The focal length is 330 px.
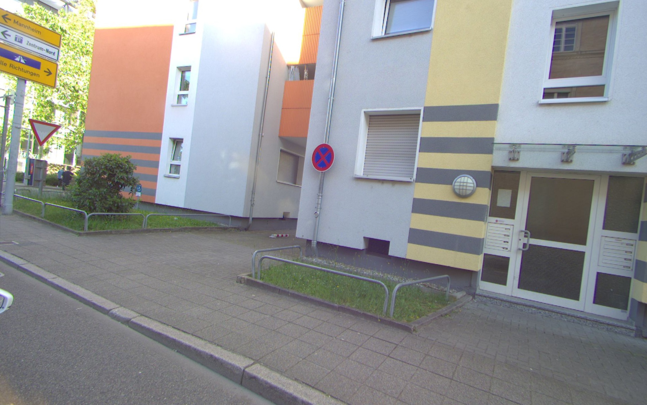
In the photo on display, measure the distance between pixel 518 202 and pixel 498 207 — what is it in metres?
0.32

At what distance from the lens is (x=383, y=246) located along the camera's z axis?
271 inches

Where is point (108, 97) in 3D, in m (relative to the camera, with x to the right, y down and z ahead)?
(-9.94, -5.05, 15.28)

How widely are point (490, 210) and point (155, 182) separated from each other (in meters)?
12.8

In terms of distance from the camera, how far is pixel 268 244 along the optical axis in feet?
31.8

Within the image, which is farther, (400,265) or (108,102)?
(108,102)

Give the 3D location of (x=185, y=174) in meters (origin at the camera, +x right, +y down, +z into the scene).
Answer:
(-5.52, -1.42, 13.14)

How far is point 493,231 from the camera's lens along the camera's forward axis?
600 centimetres

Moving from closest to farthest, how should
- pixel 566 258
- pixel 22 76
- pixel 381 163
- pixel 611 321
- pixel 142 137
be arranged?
1. pixel 611 321
2. pixel 566 258
3. pixel 381 163
4. pixel 22 76
5. pixel 142 137

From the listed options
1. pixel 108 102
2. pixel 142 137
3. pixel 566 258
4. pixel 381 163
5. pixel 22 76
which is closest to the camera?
pixel 566 258

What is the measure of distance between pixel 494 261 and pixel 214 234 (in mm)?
8013

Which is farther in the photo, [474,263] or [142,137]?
[142,137]

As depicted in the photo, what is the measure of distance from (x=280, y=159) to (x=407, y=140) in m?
8.21

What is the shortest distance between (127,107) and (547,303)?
16.5 metres

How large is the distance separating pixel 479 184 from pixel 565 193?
8.26ft

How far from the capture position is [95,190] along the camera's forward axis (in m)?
9.03

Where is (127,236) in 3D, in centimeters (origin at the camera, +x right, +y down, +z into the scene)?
(-509, 61, 860)

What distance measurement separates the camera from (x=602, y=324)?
4885mm

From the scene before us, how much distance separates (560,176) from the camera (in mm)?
5537

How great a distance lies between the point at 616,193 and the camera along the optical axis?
5.15 metres

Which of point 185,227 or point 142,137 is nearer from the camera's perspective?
point 185,227

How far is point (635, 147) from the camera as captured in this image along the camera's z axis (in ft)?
15.7

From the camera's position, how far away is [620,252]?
5.11m
